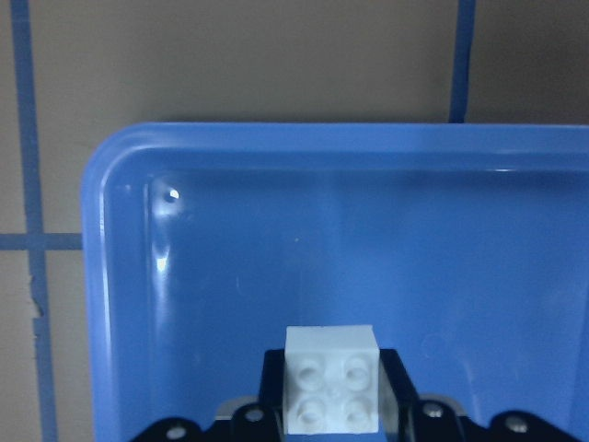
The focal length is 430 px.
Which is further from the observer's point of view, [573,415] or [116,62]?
[573,415]

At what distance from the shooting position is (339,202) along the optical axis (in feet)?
0.812

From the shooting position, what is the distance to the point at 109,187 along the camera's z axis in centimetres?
21.3

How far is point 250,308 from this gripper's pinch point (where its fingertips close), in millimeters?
103

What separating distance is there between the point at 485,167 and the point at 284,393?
17.6 cm

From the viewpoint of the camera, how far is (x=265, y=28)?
0.232 m

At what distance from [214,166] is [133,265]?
0.235ft

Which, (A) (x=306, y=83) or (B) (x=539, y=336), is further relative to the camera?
(B) (x=539, y=336)

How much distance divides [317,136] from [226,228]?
0.077m

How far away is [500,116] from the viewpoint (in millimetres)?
245

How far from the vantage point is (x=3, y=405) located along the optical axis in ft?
0.855

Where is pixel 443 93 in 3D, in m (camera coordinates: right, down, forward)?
(0.083, -0.073, 0.241)

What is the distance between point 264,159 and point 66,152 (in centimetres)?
11.2

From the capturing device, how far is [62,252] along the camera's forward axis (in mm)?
248

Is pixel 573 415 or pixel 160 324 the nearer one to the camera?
pixel 160 324

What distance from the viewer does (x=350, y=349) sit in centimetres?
14.7

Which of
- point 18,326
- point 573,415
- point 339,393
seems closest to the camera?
point 339,393

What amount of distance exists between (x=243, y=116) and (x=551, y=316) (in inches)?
8.80

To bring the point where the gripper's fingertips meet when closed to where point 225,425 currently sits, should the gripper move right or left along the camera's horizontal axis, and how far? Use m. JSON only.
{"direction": "left", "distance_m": 0.031}

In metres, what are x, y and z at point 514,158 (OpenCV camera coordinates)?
(0.118, -0.034, 0.230)

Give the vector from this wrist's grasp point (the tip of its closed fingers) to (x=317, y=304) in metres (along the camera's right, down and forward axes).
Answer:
(0.000, -0.008, 0.096)

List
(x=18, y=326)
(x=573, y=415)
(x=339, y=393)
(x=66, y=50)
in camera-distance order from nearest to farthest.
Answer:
(x=339, y=393) < (x=66, y=50) < (x=18, y=326) < (x=573, y=415)

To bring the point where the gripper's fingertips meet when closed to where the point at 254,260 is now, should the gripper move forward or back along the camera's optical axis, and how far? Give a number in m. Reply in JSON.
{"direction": "forward", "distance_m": 0.090}

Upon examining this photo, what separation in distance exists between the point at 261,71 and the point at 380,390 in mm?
174

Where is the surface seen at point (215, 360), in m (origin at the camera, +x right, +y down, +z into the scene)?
(-0.049, 0.084, 0.259)

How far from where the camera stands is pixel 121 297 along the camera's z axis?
229 millimetres

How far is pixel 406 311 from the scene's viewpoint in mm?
259
